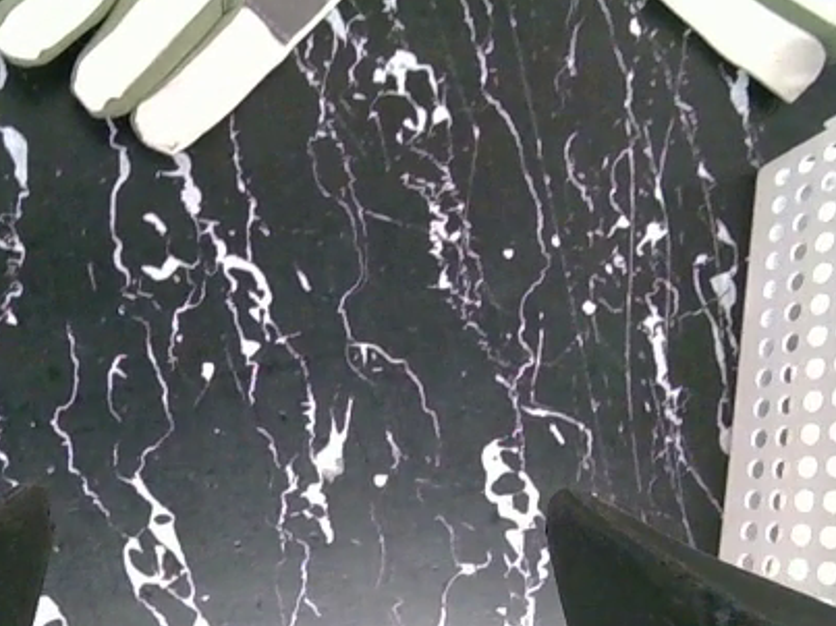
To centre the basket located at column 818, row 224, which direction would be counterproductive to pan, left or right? left
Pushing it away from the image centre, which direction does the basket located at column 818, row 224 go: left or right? right
